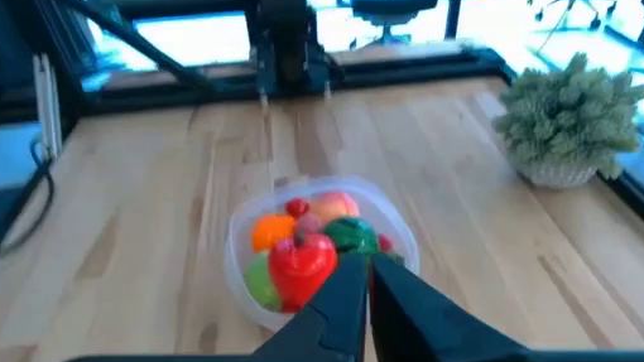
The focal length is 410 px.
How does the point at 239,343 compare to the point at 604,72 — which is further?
the point at 604,72

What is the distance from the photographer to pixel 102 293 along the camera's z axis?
0.410 m

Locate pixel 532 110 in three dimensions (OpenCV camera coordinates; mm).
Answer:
(225, -75, 436)

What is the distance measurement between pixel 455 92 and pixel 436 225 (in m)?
0.340

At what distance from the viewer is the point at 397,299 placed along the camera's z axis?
7.6 cm

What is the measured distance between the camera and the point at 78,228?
0.486 meters

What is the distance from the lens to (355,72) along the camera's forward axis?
755 mm

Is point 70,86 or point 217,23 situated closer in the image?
point 70,86

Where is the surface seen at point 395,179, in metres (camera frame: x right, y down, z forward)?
(0.096, -0.001, 0.531)

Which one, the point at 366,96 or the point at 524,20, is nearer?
the point at 366,96

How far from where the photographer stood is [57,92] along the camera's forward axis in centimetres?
66.4

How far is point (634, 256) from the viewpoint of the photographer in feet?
1.351

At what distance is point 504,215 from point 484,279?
10.4 centimetres

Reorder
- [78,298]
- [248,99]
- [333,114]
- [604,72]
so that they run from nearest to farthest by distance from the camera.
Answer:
1. [78,298]
2. [604,72]
3. [333,114]
4. [248,99]

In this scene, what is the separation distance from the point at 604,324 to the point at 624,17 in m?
4.179

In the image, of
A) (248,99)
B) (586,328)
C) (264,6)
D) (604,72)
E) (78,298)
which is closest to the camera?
(586,328)

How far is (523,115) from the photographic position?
443 mm

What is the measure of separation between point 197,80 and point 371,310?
0.667 m

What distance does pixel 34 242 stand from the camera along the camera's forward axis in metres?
0.473

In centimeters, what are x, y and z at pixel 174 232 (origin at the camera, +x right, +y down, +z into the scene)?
(-16.9, 6.0, 47.4)

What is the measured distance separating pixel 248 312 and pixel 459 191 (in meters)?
0.300

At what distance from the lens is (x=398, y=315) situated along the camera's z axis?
2.86 inches

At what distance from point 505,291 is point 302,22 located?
475 mm
